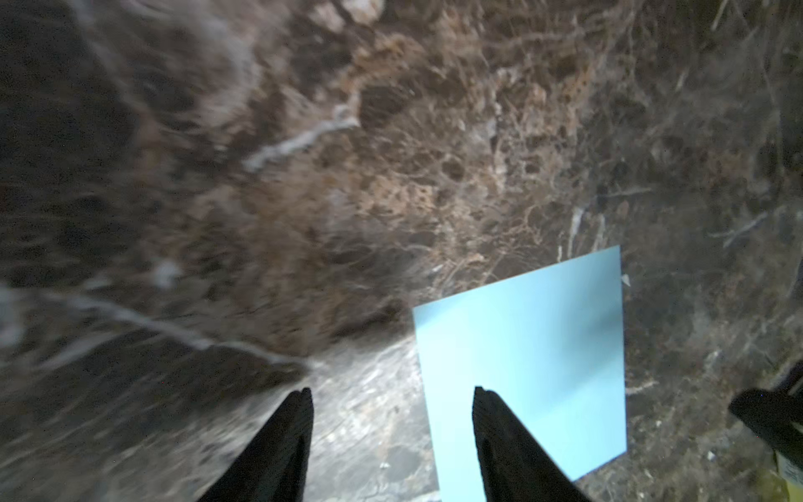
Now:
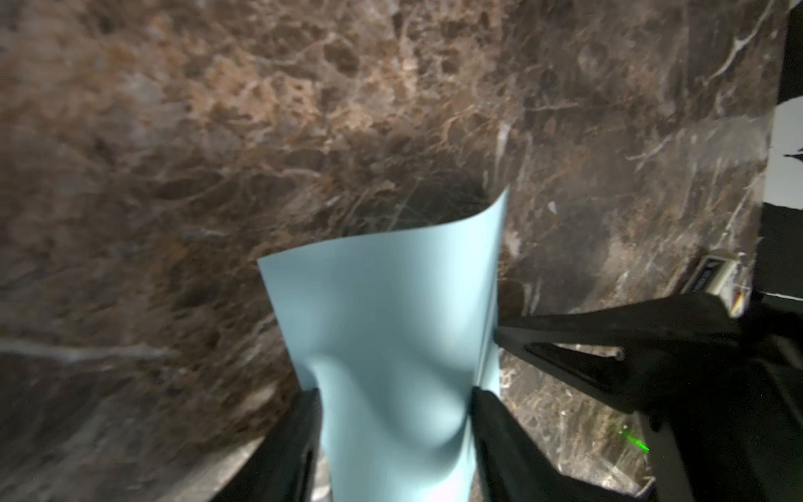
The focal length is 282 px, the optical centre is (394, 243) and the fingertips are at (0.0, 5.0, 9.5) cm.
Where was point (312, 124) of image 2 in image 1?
[429, 214]
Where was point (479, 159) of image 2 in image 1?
[555, 237]
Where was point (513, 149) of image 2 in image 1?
[586, 229]
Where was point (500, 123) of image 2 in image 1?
[574, 208]
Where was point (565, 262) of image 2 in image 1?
[640, 333]
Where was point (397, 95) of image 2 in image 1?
[490, 191]
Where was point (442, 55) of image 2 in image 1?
[526, 160]
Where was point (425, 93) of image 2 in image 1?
[512, 189]
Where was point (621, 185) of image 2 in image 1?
[705, 261]
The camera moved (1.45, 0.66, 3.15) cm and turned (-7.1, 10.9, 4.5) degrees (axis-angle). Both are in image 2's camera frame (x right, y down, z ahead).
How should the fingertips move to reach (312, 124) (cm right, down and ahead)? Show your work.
Same point in image 1: (429, 214)
Lens distortion: small
Without the rotation = (429, 214) rotated by (7.1, -10.9, -4.5) degrees = (371, 178)
Disparity in x = 371 - 312 = 59 px
Pixels from centre = 371 - 394 = -23 px
Depth = (focal length × move right - pixels from centre × move ahead) / disparity = (282 × 1.45 - (-23) × 3.15) / 59 = (408.9 - (-72.45)) / 59 = 481.35 / 59 = 8.2 cm
Right of the camera ≈ -2.4 cm
Down from the camera ≈ -3.2 cm
From the fingertips = (right, down, depth) - fingertips = (-2.4, -3.2, 8.2) - (0.0, 5.0, 9.5) = (-2.4, -8.2, -1.3) cm
Would the fingertips close on that exact spot? no
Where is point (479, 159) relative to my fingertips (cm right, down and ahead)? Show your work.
Same point in image 1: (555, 237)
Lens distortion: small, but non-square pixels can throw off triangulation
Depth ≈ 11.3 cm
Right of the camera ≈ 3.4 cm
Down from the camera ≈ -3.2 cm
From the fingertips = (right, down, depth) - fingertips = (3.4, -3.2, 11.3) - (0.0, 5.0, 9.5) = (3.4, -8.2, 1.8) cm
Would the fingertips close on that exact spot? no
